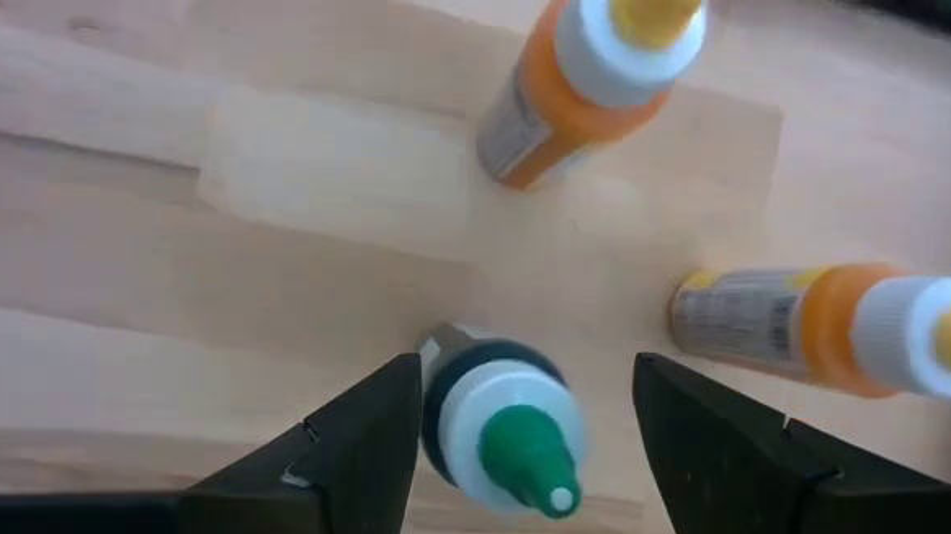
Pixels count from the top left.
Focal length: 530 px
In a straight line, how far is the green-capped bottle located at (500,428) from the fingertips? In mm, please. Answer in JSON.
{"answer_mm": 14}
